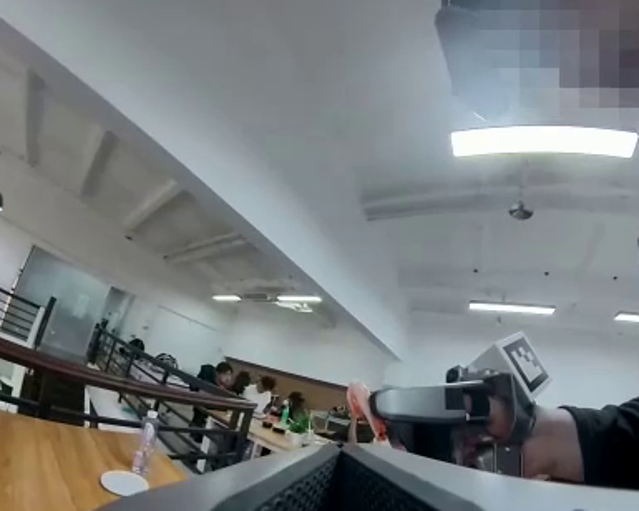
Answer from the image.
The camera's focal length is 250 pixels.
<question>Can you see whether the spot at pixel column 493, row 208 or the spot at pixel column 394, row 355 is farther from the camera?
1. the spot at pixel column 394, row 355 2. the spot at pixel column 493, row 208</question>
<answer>1.</answer>
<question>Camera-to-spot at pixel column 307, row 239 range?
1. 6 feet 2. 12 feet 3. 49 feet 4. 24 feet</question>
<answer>1.</answer>
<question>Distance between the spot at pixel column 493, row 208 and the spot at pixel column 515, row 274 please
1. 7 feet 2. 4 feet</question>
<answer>2.</answer>
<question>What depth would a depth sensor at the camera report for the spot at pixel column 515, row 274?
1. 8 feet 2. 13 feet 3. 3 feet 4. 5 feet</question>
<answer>1.</answer>
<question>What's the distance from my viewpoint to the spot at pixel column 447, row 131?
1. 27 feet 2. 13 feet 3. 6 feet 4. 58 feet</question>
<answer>3.</answer>
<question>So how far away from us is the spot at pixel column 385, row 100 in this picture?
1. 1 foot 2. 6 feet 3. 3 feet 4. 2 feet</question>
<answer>2.</answer>
